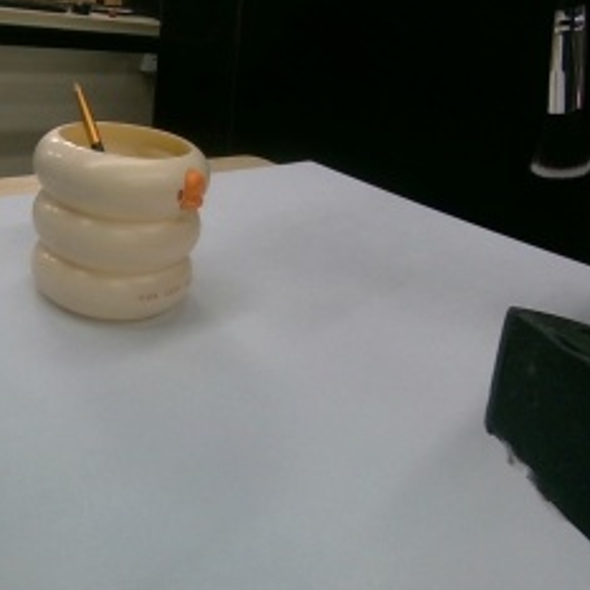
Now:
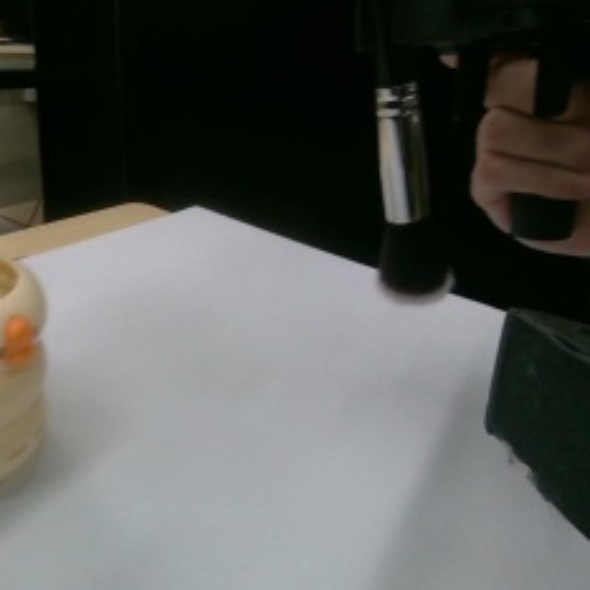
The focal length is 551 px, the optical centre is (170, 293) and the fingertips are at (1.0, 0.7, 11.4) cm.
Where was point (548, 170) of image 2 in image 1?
out of view
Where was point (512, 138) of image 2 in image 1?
out of view
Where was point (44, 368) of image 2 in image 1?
[198, 231]
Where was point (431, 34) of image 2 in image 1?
out of view
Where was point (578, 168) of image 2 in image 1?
out of view
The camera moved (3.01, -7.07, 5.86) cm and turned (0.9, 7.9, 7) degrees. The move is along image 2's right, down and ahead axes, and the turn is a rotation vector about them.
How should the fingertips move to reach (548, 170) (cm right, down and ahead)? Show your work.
In image 1: out of view, so can't triangulate
Estimated depth ≈ 21.9 cm
Right of the camera ≈ 15.2 cm
Down from the camera ≈ -4.9 cm
Offset = (right, down, depth) - fingertips = (15.2, -4.9, 21.9) - (1.0, 0.7, 11.4) = (14.2, -5.6, 10.5) cm
Between the fingers? no
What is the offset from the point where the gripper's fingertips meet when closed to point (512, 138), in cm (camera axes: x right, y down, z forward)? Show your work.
In image 1: out of view, so can't triangulate
Estimated depth ≈ 22.1 cm
Right of the camera ≈ 13.9 cm
Down from the camera ≈ -6.3 cm
Offset = (right, down, depth) - fingertips = (13.9, -6.3, 22.1) - (1.0, 0.7, 11.4) = (12.9, -7.0, 10.7) cm
Between the fingers? no
